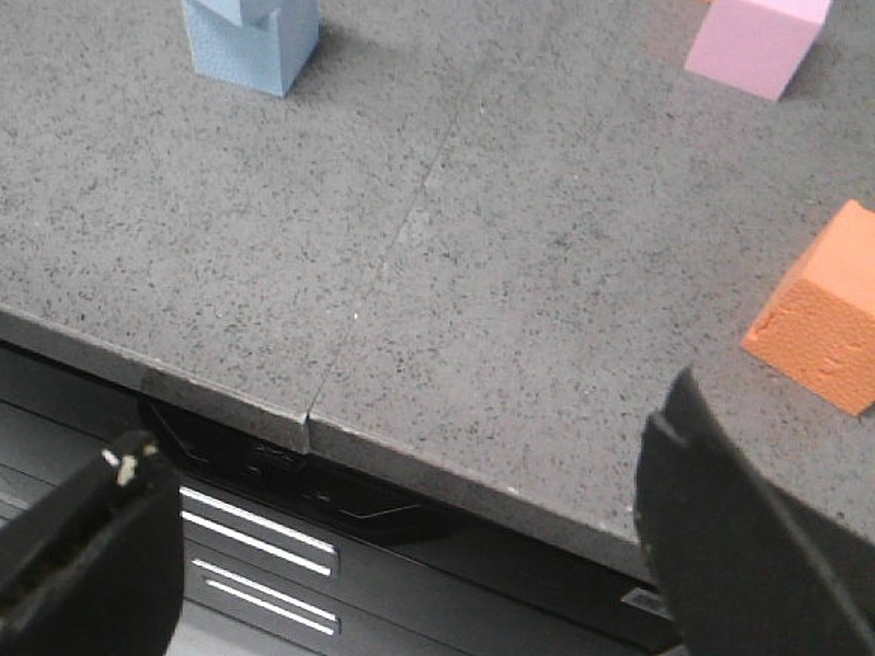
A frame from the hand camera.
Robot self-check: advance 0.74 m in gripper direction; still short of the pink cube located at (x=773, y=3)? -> no
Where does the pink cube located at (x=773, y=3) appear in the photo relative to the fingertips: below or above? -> above
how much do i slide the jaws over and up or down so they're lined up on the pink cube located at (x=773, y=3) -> 0.221 m right and 0.067 m up
